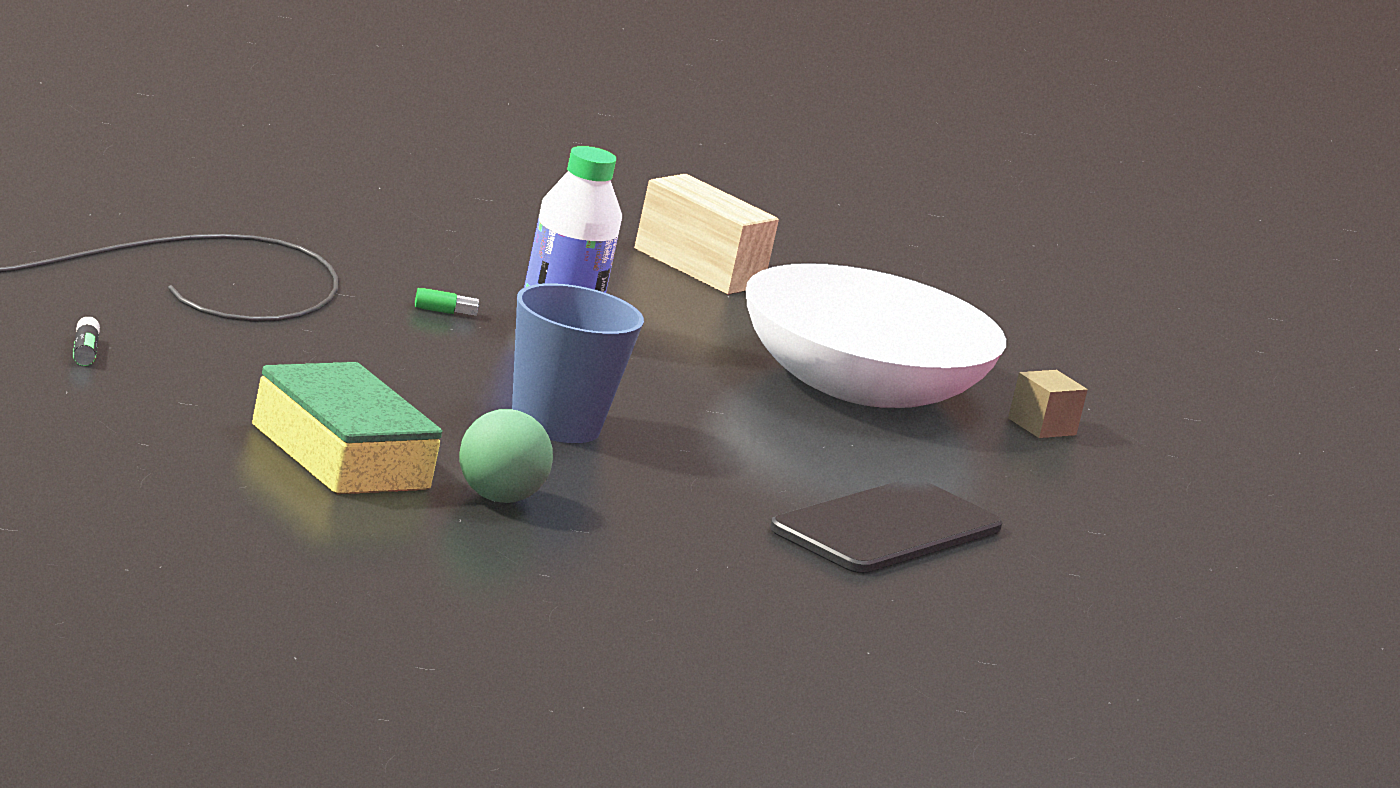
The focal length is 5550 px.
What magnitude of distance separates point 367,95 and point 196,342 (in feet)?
1.89

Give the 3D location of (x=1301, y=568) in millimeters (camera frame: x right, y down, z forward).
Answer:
(385, 112, 3551)

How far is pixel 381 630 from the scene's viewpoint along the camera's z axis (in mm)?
3155

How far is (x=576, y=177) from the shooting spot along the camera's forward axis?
142.91 inches

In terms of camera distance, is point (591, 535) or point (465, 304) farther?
point (465, 304)

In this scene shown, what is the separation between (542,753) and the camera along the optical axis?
3.04 m

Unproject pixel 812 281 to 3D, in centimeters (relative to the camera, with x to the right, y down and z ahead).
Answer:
(7.6, -7.6, 375.1)

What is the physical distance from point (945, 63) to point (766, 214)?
0.65 m

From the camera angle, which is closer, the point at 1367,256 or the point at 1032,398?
the point at 1032,398

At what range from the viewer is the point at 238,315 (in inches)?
140.52

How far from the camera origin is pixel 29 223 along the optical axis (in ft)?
12.00

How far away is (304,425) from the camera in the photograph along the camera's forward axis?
335.3 centimetres

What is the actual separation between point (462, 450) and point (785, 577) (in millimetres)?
210

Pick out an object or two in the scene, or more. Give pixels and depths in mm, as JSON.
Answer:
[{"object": "block", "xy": [705, 232], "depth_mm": 3817}, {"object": "phone", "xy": [886, 525], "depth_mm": 3447}]

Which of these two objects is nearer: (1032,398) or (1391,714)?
(1391,714)

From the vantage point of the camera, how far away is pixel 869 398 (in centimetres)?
363.3

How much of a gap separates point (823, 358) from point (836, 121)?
0.65 m

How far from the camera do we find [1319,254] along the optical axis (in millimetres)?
4177
